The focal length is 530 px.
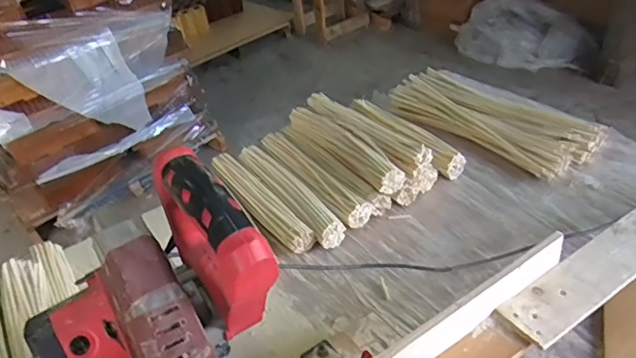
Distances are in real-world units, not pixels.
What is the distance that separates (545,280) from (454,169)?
1.457ft

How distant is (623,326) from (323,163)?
2.093 feet

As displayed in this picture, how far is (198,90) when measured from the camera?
101.22 inches

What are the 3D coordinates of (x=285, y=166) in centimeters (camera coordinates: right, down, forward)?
(-7.5, -2.9, 120.9)

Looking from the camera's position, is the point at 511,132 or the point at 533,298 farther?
the point at 511,132

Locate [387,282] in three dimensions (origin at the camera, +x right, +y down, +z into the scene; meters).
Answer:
(0.125, 0.188, 0.958)

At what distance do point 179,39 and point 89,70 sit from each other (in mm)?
447

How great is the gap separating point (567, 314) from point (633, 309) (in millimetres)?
213

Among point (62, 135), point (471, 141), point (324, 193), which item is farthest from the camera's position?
point (62, 135)

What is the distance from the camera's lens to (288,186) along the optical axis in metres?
1.150

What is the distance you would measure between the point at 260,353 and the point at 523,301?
41.6 cm

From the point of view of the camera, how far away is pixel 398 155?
108.4 cm

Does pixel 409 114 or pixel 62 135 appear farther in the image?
pixel 62 135

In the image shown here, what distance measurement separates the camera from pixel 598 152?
3.690 ft

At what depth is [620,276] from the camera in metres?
0.723

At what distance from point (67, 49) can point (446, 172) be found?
1591 mm

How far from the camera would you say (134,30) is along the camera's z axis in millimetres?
2189

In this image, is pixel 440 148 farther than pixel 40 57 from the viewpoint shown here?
No

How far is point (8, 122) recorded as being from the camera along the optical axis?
2021mm

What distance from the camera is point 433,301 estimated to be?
35.89 inches

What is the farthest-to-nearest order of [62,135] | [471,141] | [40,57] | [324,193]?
[62,135] > [40,57] > [471,141] > [324,193]

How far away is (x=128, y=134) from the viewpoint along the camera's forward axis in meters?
2.404

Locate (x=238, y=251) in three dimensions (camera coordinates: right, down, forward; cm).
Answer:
(-5.5, 5.0, 36.8)
